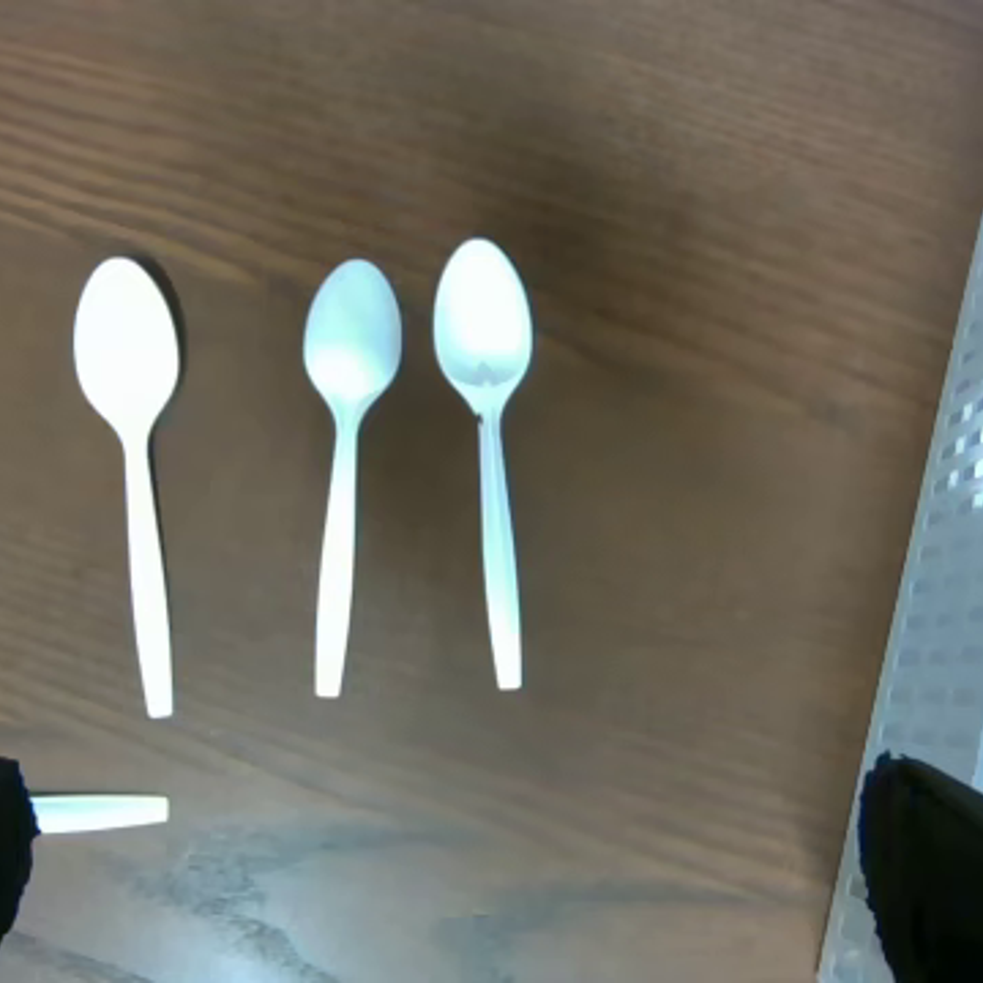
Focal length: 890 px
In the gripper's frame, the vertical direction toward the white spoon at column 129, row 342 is down.
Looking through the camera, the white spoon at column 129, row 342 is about 13.1 inches away.
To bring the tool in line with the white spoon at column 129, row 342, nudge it left.
